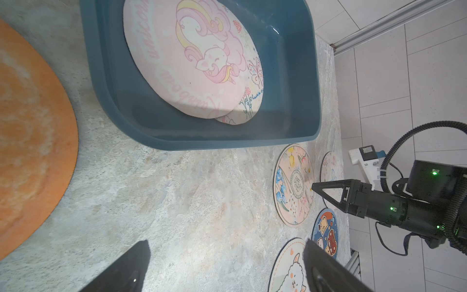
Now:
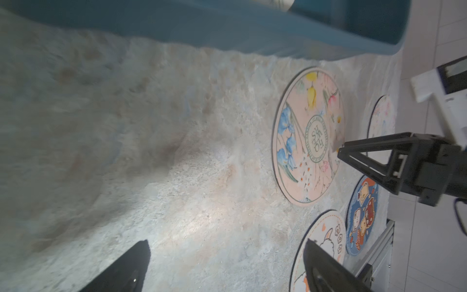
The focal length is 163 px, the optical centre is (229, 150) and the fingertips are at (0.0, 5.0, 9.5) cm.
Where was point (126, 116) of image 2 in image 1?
[170, 177]
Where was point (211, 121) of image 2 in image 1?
[213, 177]
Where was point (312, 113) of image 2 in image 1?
[293, 169]
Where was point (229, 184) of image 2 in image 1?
[222, 215]
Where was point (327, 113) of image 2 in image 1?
[301, 167]
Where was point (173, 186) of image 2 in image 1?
[190, 216]
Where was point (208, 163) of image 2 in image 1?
[210, 202]
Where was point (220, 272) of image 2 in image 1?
[215, 279]
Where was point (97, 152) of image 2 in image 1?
[155, 196]
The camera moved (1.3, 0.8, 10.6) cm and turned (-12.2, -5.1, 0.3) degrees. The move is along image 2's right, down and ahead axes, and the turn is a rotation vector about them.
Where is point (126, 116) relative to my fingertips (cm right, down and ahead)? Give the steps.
Match in image 1: (170, 177)
Lens distortion: small
Corrected for the turn = (170, 177) rotated by (12.2, 5.1, -0.3) degrees = (187, 142)
Parallax in x = 187 - 126 = 61 px
Pixels from centre = 187 - 229 = -42 px
Depth = (focal length × move right - pixels from centre × move ahead) / parallax = (163 × 1.3 - (-42) × 10.6) / 61 = (211.9 - (-445.2)) / 61 = 657.1 / 61 = 10.8 cm
Right of the camera ≈ -6.8 cm
Down from the camera ≈ -2.1 cm
From the fingertips = (right, down, depth) - fingertips = (-6.8, -2.1, 10.8) - (0.0, 5.0, 9.5) = (-6.8, -7.1, 1.3) cm
Would the fingertips close on that exact spot? no
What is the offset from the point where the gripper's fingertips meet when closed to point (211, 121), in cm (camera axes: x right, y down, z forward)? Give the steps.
Match in image 1: (213, 177)
Lens distortion: small, but non-square pixels can throw off triangulation
Estimated depth ≈ 13.9 cm
Right of the camera ≈ -1.4 cm
Down from the camera ≈ -2.3 cm
From the fingertips = (right, down, depth) - fingertips = (-1.4, -2.3, 13.9) - (0.0, 5.0, 9.5) = (-1.4, -7.3, 4.4) cm
Would the fingertips close on that exact spot? no
